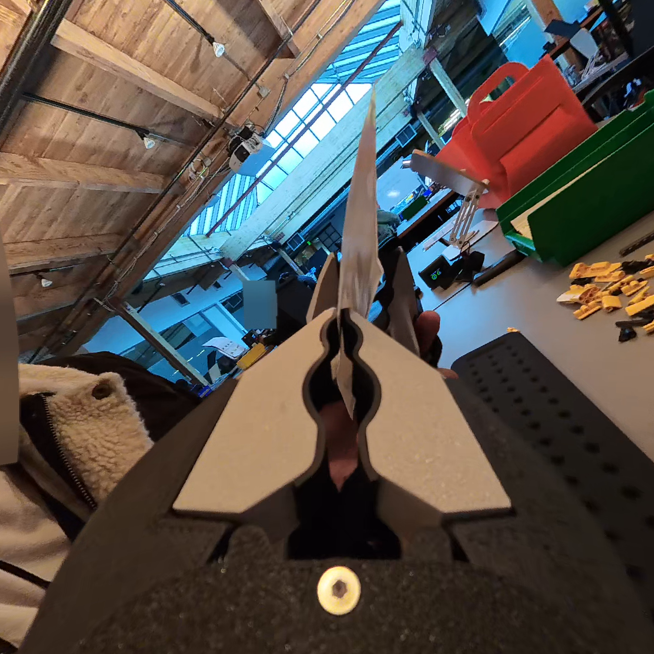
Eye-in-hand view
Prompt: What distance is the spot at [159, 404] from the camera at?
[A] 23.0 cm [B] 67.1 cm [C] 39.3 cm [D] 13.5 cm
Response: C

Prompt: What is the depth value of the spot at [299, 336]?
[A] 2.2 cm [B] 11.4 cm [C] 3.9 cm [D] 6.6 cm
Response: B

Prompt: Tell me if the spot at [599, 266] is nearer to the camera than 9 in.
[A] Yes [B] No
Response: B

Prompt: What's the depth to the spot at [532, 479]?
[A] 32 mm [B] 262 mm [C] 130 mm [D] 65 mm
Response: D

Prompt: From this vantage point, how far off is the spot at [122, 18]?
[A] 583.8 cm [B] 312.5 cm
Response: B

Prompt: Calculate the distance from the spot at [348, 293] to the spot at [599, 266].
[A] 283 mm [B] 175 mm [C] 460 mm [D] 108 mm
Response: C

